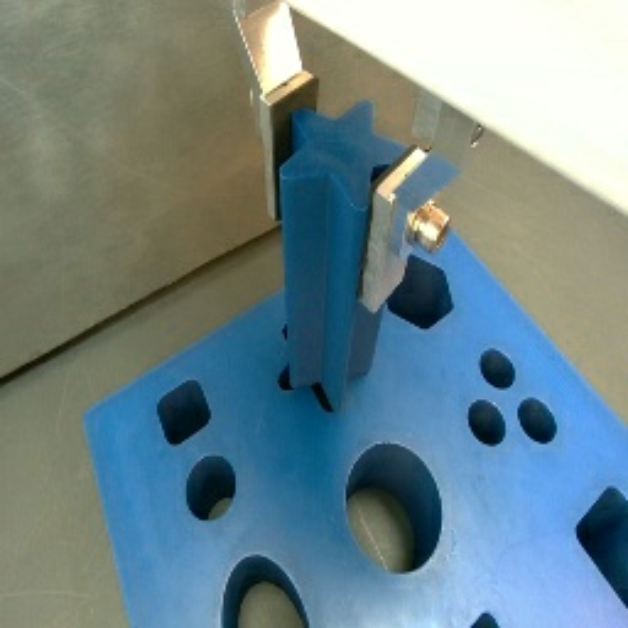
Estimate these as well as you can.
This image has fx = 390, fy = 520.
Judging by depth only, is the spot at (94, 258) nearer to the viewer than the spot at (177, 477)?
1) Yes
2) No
2
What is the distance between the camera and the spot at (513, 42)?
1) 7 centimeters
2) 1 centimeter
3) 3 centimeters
1
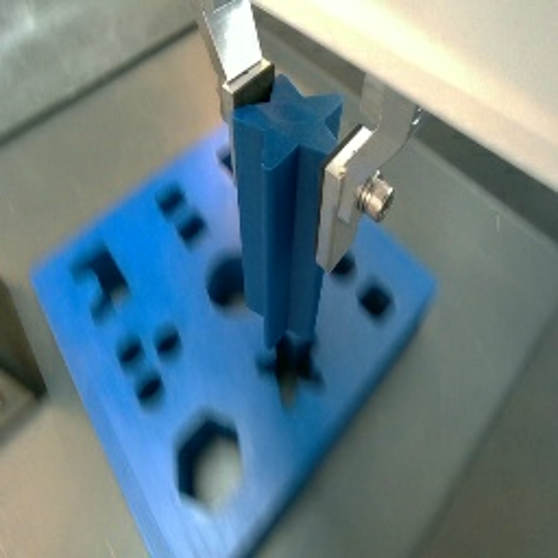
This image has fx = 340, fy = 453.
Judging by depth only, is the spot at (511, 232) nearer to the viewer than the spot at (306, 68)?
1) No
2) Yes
2
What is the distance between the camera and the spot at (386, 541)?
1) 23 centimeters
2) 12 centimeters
1
